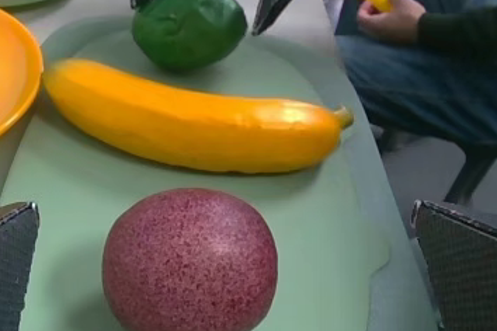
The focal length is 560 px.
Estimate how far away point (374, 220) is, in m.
0.276
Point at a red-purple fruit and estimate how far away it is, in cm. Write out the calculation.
Location: (191, 269)
Edges: (103, 270), (277, 270)
Size in pixels = 277 - 103 = 174 px
Actual size: about 5.9 cm
Distance = focal length * actual size / size in pixels = 560 * 5.9 / 174 = 19.0 cm
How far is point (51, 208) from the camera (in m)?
0.251
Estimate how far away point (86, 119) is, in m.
0.281
